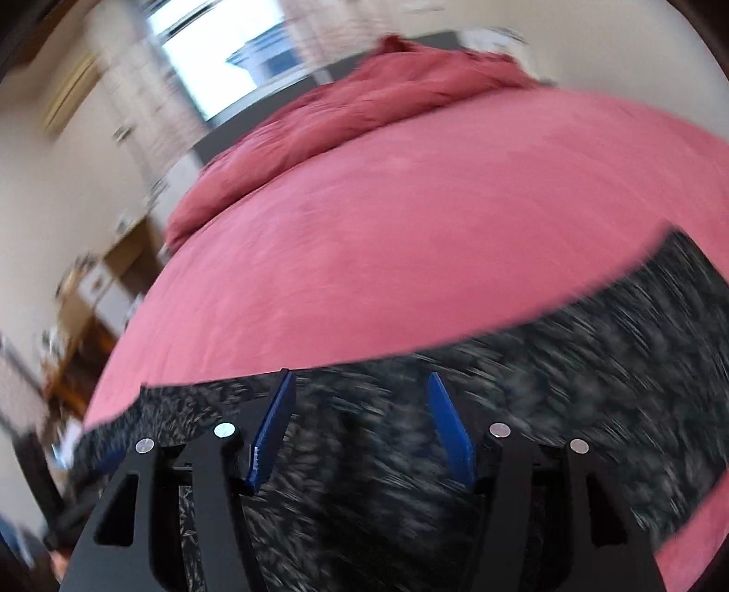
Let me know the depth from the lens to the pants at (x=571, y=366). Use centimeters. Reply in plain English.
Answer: The depth of the pants at (x=571, y=366) is 11.7cm.
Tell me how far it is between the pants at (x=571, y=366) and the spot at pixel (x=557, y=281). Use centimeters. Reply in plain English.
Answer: The pants at (x=571, y=366) and the spot at pixel (x=557, y=281) sit about 7.3cm from each other.
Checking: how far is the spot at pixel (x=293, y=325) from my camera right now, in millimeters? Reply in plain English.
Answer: The spot at pixel (x=293, y=325) appears at a camera distance of 247mm.
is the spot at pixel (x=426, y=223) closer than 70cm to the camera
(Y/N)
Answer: Y
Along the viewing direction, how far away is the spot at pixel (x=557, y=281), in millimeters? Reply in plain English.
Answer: The distance from the camera to the spot at pixel (x=557, y=281) is 167mm.
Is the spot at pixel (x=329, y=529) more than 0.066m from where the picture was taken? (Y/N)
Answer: Y
